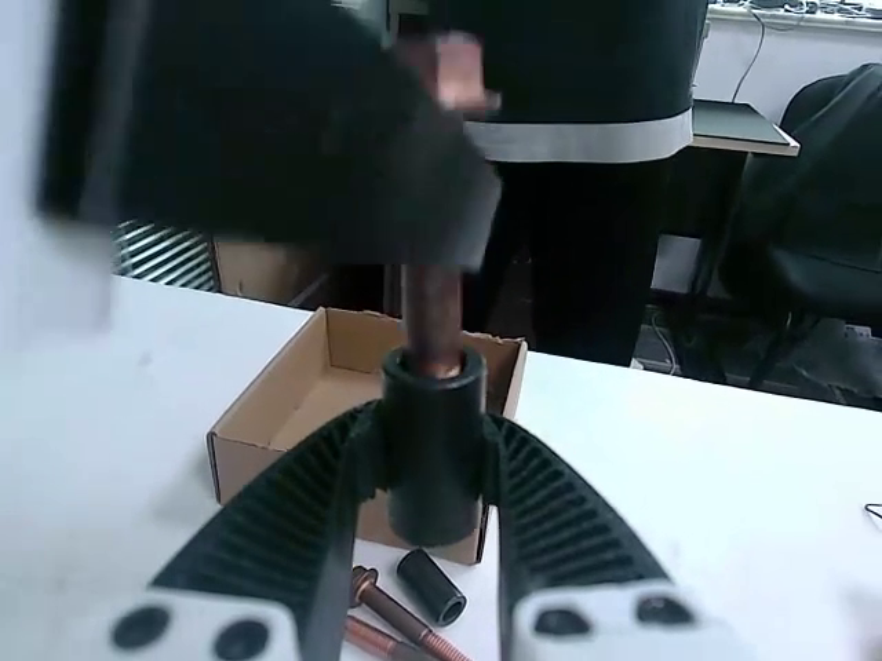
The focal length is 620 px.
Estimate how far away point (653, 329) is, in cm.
188.8
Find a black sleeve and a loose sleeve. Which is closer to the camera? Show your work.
Black sleeve: pixel (434, 449), depth ≈ 12.1 cm
Loose sleeve: pixel (432, 587), depth ≈ 29.3 cm
Depths: 12.1 < 29.3
Closer: black sleeve
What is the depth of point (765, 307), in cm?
173.7
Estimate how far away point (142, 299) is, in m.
0.544
